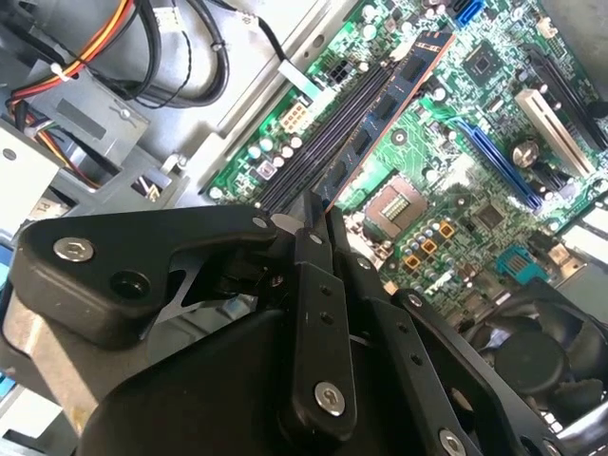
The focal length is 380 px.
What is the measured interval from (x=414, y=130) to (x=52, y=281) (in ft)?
0.82

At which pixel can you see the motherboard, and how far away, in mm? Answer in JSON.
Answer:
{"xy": [418, 161], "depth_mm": 278}

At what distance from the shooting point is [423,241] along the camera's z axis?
299 millimetres

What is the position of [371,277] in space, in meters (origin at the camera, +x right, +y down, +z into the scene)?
(0.022, 0.016, 0.119)

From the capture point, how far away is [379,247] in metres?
0.30

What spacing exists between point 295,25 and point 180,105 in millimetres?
94

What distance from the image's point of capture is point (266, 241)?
0.11 metres

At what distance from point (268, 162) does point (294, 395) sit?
213 millimetres

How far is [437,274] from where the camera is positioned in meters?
0.32

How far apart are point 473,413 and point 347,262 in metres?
0.05

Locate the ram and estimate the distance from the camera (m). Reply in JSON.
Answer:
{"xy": [389, 106], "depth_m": 0.144}

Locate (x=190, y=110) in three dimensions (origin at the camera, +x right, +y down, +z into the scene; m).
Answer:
(-0.079, -0.081, 0.261)

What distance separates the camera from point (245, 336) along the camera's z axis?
0.254ft

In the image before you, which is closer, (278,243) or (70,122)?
(278,243)

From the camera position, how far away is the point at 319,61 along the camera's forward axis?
0.802ft

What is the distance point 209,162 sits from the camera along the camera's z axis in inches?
10.62

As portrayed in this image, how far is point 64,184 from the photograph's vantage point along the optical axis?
167 millimetres

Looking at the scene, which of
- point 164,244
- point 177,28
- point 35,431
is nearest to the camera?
point 164,244

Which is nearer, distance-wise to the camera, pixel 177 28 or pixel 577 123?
pixel 177 28
